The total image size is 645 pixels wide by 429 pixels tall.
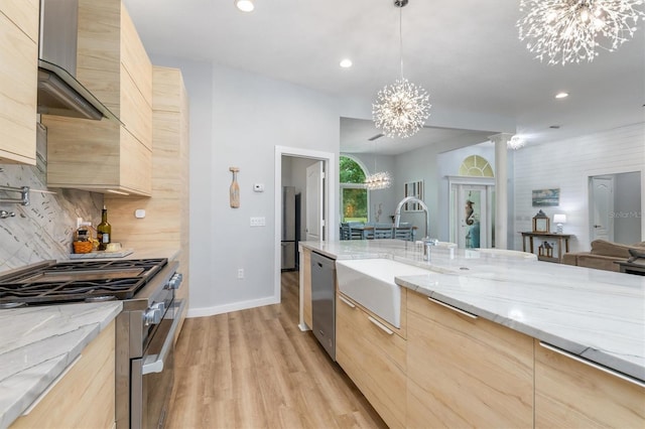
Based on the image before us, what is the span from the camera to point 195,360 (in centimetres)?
237

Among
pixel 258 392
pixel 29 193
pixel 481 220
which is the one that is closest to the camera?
pixel 29 193

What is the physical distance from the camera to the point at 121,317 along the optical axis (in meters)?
1.04

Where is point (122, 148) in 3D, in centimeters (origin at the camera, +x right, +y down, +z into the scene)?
(-129, -43, 189)

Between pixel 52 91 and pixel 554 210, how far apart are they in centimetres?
926

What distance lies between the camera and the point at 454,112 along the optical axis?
5293mm

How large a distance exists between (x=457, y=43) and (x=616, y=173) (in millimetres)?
5738

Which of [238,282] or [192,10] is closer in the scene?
[192,10]

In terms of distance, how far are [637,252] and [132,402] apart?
4.45 meters

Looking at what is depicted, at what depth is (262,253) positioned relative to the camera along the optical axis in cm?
382

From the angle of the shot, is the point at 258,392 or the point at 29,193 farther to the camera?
the point at 258,392

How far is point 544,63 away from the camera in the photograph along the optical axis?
3547 millimetres

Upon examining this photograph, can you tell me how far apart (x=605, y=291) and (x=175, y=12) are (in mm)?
3533

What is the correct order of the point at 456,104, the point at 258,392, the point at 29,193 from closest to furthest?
the point at 29,193 → the point at 258,392 → the point at 456,104

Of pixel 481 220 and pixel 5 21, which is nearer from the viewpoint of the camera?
pixel 5 21

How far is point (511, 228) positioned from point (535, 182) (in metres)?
1.40

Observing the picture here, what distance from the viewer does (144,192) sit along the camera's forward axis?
94.3 inches

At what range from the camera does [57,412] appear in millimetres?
682

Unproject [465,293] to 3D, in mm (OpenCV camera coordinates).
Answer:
(543, 301, 1116)

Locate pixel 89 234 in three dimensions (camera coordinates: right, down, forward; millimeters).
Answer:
(-1718, 145, 2160)

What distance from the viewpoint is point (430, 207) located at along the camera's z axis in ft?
24.9

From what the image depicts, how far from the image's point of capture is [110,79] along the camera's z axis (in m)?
1.80

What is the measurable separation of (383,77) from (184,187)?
9.48 ft
